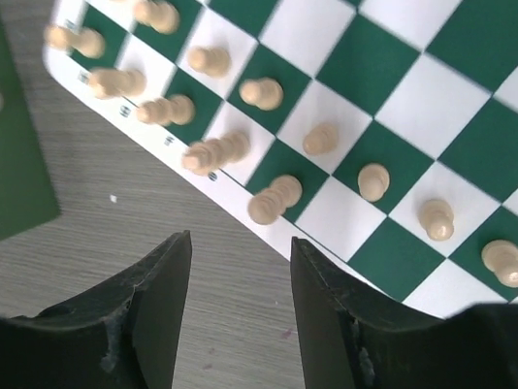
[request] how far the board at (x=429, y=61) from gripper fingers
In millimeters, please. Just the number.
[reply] 124
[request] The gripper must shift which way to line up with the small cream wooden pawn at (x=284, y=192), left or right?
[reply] right
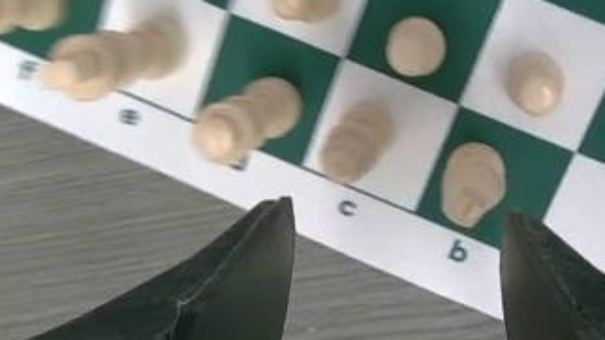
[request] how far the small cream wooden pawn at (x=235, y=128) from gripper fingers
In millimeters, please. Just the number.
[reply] 53
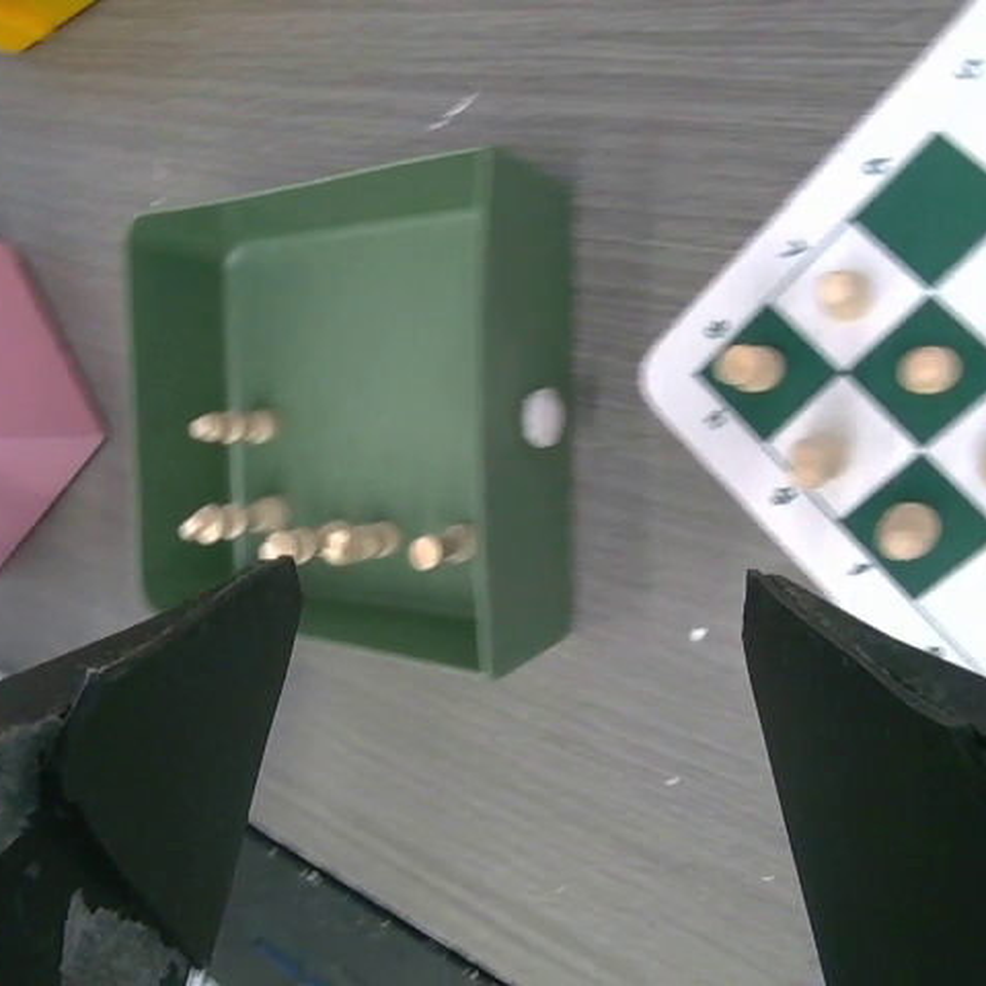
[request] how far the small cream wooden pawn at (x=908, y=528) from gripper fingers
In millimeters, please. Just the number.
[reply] 163
